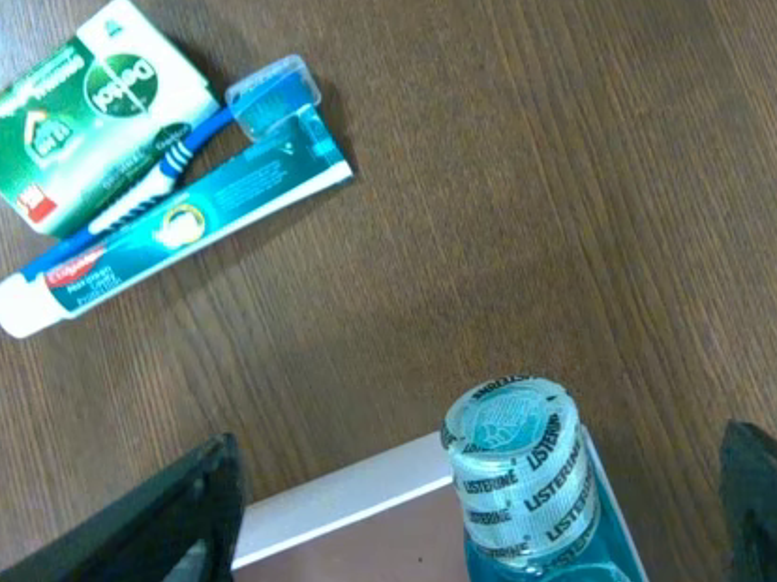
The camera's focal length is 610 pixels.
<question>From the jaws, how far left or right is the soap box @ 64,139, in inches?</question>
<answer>6.0 in to the left</answer>
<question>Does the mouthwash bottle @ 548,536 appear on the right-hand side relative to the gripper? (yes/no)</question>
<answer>yes</answer>
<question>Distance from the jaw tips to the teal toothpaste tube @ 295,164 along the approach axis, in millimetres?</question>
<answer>173 mm</answer>
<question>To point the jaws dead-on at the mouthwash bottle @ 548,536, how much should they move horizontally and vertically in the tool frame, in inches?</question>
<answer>0.8 in to the right and 1.6 in down</answer>
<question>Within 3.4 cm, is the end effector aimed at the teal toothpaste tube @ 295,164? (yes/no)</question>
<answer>no</answer>
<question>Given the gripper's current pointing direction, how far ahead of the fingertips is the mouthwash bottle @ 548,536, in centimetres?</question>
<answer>2.1 cm</answer>
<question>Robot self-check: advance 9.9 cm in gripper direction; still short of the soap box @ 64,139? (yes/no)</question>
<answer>yes</answer>
